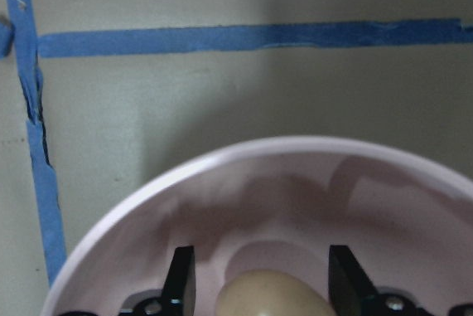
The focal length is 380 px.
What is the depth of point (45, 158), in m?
0.17
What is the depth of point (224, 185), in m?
0.16
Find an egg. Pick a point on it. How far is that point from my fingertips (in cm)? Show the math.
Where the fingertips would meet: at (260, 268), depth ≈ 16.0 cm
Egg: at (273, 308), depth ≈ 14.5 cm
Ahead = object depth - fingertip depth = 14.5 - 16.0 = -1.5 cm
Right of the fingertips ≈ 0.4 cm
Down from the fingertips ≈ 0.9 cm
Distance = √(ahead² + right² + down²) = √((-1.5)² + 0.4² + 0.9²) = 1.8 cm
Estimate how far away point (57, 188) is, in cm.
16.9
